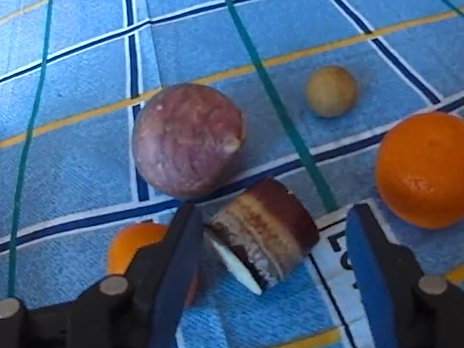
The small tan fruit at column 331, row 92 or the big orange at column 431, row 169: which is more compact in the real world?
The small tan fruit.
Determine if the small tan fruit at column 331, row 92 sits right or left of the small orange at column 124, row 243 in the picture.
Right.
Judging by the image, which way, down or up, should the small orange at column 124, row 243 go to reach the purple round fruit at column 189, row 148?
Up.
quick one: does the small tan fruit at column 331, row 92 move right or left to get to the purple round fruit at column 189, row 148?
Left.
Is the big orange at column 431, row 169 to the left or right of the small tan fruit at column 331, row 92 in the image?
Right.
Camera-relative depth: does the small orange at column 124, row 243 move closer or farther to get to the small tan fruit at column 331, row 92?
Farther.
